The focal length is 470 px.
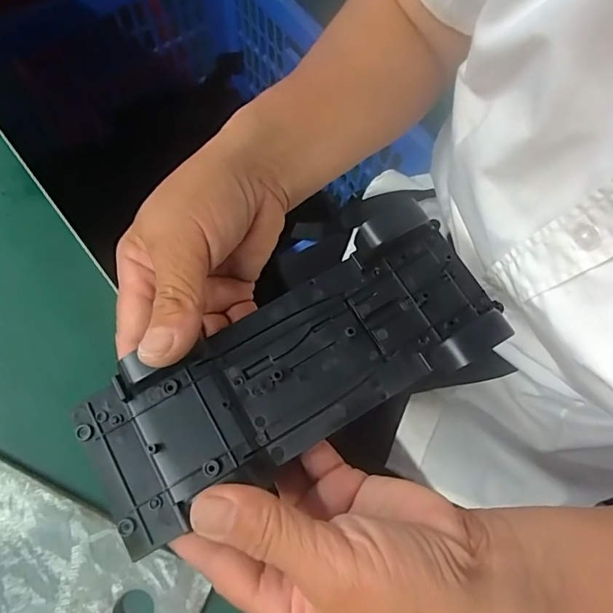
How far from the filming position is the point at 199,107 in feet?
3.77

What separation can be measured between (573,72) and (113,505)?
0.26 metres

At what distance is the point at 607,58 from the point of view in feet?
0.59

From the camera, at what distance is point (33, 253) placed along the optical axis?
283 mm

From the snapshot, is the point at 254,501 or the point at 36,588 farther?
the point at 36,588

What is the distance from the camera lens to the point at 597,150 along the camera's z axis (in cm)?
20.7

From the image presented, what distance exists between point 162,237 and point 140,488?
0.350 ft

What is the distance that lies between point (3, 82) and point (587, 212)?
3.569 ft

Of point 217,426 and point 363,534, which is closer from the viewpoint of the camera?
point 363,534

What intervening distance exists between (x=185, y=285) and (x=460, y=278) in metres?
0.13

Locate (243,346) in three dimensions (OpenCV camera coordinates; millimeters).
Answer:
(-30, 19, 224)

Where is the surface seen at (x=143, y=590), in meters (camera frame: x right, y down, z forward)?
(-0.077, 0.134, 0.222)

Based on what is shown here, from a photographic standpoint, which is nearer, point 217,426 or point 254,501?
point 254,501

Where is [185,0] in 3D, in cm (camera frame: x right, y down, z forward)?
(-23.9, -60.3, 93.2)

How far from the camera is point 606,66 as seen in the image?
0.597ft

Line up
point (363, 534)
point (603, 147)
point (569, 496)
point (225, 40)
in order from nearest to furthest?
point (363, 534) → point (603, 147) → point (569, 496) → point (225, 40)

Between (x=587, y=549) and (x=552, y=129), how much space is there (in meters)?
0.18

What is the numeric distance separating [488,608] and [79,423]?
177 mm

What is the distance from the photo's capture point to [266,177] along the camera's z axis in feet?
0.79

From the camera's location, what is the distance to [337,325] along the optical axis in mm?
226

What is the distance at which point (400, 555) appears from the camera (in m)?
0.17

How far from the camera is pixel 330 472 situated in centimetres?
22.0

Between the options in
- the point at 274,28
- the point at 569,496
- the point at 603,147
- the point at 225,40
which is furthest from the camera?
the point at 225,40
